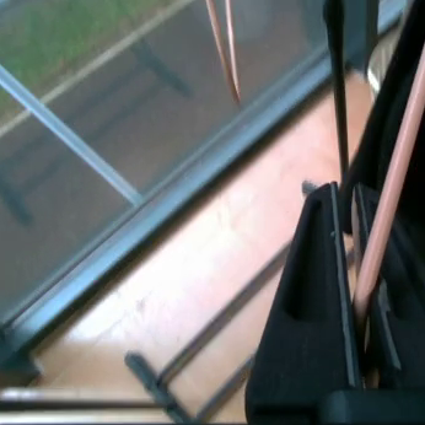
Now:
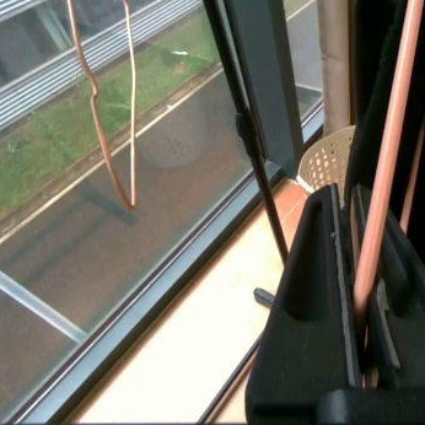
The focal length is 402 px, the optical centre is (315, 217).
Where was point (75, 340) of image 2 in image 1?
[132, 202]
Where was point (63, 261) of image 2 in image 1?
[122, 124]
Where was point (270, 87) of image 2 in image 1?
out of view
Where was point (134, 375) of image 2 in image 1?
[181, 242]
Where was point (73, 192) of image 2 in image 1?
[134, 54]
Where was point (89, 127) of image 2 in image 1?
out of view
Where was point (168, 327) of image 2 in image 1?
[216, 204]
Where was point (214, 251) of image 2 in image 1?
[267, 136]
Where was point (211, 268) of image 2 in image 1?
[262, 153]
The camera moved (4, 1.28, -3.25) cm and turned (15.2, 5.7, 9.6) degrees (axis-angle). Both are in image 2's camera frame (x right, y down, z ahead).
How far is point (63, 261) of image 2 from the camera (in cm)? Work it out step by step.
Same point in image 1: (122, 124)
Lens distortion: small
With the camera's turn undone = (122, 124) rotated by (-15.2, -5.7, -9.6) degrees = (69, 268)
Parallax in y = 268 − 261 = 7 px, too small to triangulate
Depth ≈ 107.9 cm
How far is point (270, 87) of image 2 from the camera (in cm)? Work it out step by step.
Same point in image 1: out of view, so can't triangulate
Depth ≈ 139.7 cm
